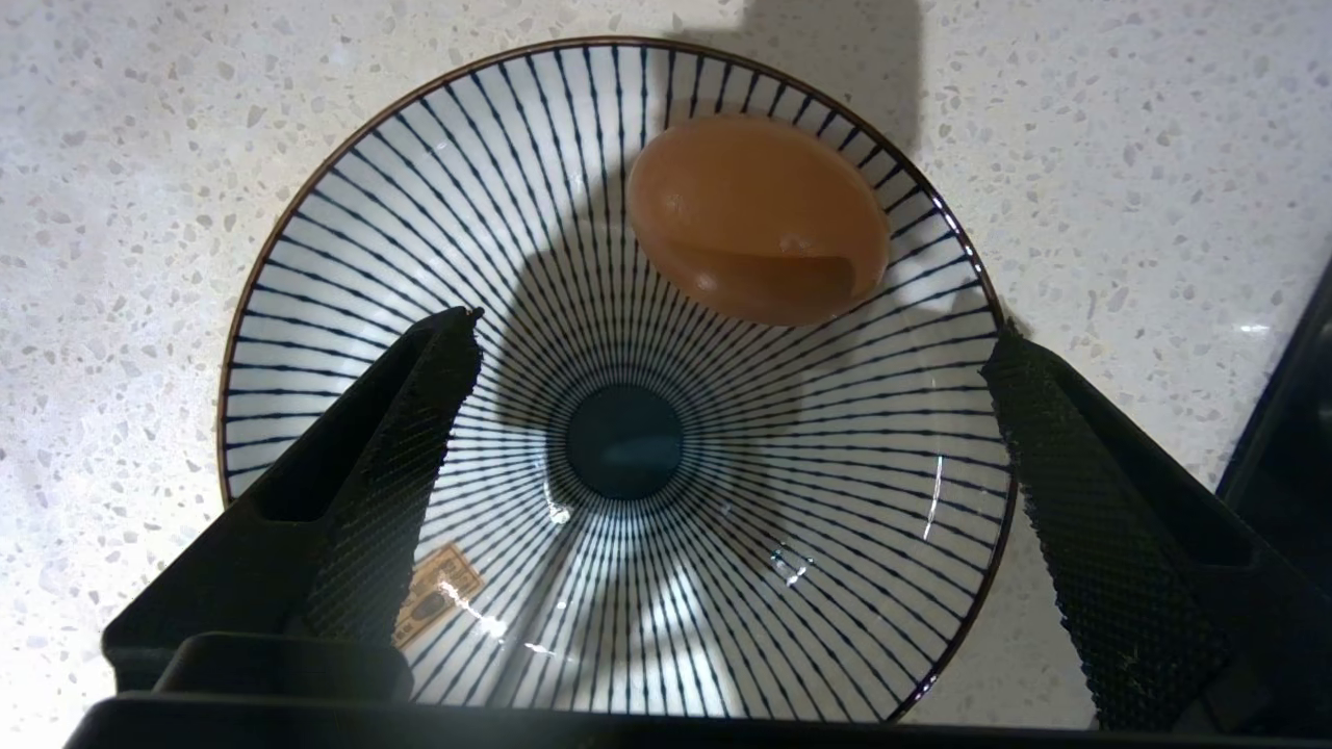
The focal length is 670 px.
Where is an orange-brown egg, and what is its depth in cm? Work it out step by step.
Position in the image: (759, 218)
Edge pixels: (626, 193), (888, 246)
Apparent span = √((888 − 626)² + (246 − 193)²) = 267 px
Physical span ≈ 5.8 cm
Depth = focal length × physical span / apparent span = 670 × 5.8 / 267 = 14.6 cm
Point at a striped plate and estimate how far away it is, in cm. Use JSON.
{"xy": [312, 261], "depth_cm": 15.3}
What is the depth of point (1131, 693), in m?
0.080
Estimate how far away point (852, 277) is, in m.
0.142
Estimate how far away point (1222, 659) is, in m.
0.067
